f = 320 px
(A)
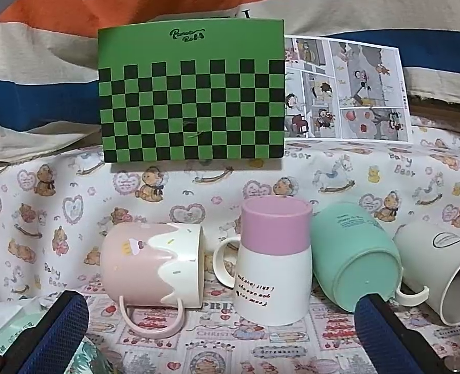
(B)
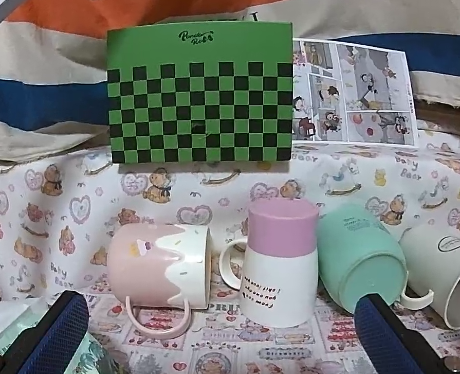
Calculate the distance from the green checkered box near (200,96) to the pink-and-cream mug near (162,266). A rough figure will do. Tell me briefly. 156 mm or so.
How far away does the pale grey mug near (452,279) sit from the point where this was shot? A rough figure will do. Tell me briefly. Close to 225 mm.
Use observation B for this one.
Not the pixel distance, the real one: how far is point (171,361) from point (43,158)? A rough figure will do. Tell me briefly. About 271 mm apart.
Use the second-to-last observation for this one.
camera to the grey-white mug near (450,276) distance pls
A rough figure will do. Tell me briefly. Around 225 mm.
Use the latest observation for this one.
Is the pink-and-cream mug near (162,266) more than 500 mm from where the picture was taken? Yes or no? no
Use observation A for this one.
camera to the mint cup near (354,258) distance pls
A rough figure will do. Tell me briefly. 255 mm from the camera.
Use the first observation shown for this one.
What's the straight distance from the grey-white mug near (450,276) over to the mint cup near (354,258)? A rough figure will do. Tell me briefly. I'd say 95 mm.
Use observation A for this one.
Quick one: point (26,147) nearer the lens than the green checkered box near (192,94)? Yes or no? no
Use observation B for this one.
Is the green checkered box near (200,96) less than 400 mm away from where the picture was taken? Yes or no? yes
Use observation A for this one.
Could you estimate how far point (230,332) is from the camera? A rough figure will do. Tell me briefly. Looks like 265 mm.
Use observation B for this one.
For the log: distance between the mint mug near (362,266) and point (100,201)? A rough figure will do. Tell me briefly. Approximately 268 mm.
